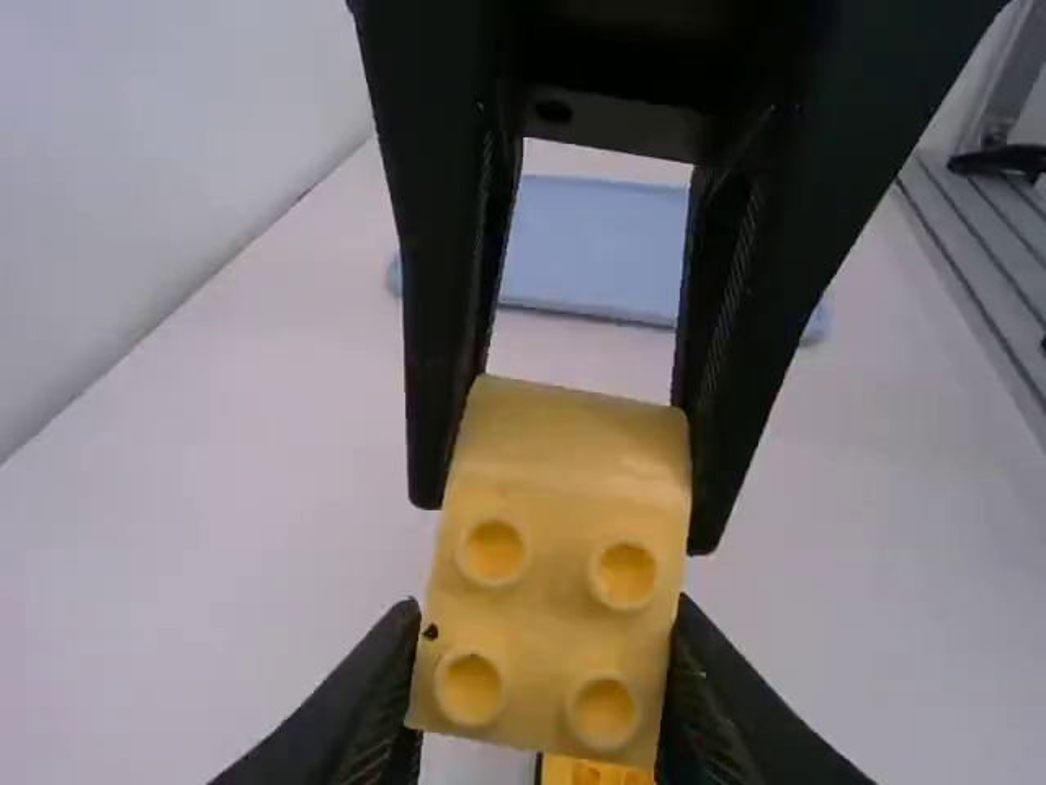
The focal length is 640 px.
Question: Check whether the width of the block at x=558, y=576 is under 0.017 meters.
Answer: No

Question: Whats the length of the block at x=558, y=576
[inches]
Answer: 1.9 inches

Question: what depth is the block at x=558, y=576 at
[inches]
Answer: 3.2 inches

